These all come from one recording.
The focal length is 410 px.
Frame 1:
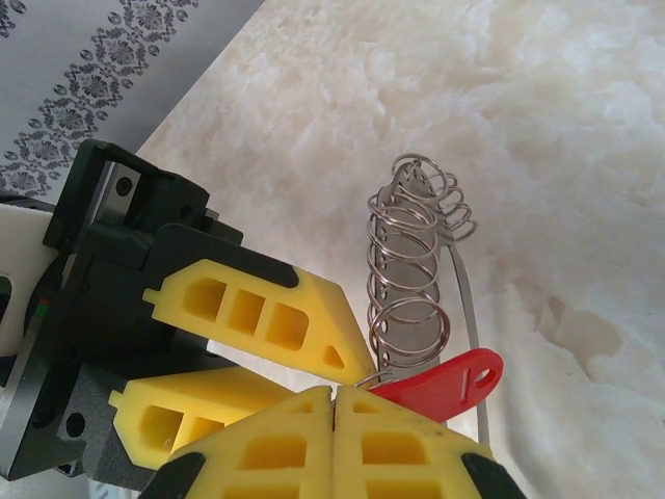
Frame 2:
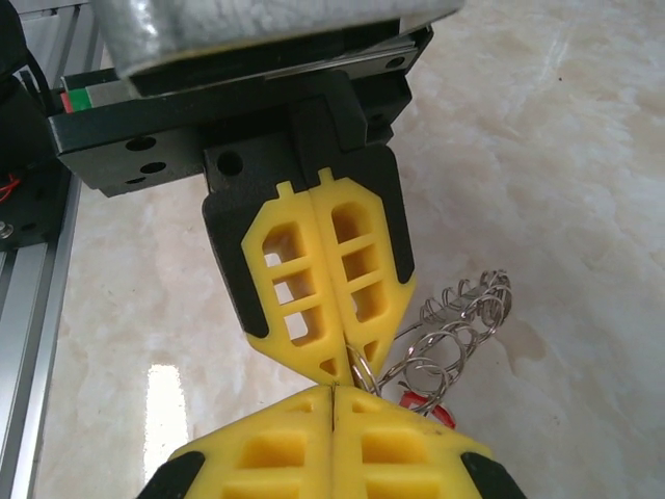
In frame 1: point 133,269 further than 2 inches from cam Yes.
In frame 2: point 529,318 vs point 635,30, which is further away Point 635,30.
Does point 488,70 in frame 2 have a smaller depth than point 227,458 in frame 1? No.
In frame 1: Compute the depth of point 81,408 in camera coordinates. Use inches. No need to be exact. 4 inches.
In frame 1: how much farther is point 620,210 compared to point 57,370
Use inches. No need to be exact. 4 inches.
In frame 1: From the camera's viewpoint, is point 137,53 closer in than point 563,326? No.
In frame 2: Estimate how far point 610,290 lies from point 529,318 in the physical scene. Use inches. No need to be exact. 2 inches.
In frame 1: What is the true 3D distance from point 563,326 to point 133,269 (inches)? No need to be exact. 8 inches.
